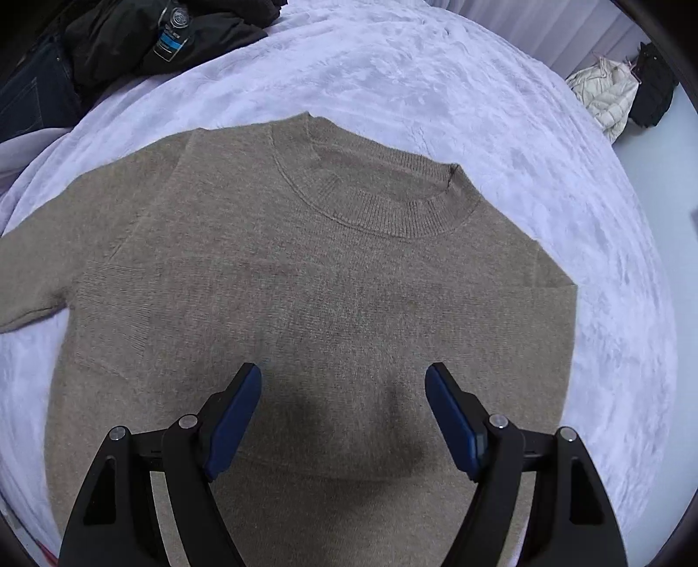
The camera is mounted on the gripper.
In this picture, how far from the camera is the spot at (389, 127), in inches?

8.6 in

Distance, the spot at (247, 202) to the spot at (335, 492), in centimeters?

19.8 cm

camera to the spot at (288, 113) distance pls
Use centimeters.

20.5 cm

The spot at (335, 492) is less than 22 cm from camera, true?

Yes

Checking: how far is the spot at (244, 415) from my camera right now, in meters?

0.095 m

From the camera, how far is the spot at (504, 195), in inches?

8.9 in

